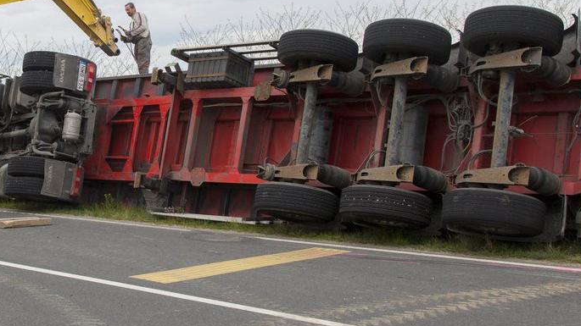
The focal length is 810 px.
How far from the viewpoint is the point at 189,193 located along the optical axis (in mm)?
11605

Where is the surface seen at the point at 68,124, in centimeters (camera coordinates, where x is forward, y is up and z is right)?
(1211, 60, -342)

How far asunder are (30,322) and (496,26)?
18.6ft

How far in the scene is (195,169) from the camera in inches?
447

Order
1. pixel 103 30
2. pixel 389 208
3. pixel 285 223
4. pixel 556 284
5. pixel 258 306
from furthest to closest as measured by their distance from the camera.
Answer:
pixel 103 30 > pixel 285 223 > pixel 389 208 > pixel 556 284 > pixel 258 306

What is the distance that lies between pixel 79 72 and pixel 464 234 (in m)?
6.63

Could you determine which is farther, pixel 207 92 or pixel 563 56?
pixel 207 92

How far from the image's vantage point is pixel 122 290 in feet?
20.5

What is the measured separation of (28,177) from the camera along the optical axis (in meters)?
11.7

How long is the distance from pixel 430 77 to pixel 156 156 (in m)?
4.66

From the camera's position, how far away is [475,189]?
839 centimetres

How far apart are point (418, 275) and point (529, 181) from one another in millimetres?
1790

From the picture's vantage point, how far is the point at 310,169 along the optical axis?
948 centimetres

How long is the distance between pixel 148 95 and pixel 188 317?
308 inches

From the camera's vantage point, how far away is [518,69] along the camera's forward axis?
8.63 m

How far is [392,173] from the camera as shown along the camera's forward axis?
29.4 ft

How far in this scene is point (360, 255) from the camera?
838 cm

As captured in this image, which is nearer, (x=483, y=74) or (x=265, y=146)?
(x=483, y=74)

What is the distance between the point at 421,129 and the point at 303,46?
1.75m

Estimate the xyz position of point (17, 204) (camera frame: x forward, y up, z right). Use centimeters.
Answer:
(1334, -72, -467)

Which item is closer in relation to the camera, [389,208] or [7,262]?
[7,262]

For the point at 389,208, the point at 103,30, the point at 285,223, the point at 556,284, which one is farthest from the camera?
the point at 103,30

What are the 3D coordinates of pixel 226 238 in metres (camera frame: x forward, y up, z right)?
(9.61, -0.90, -0.76)
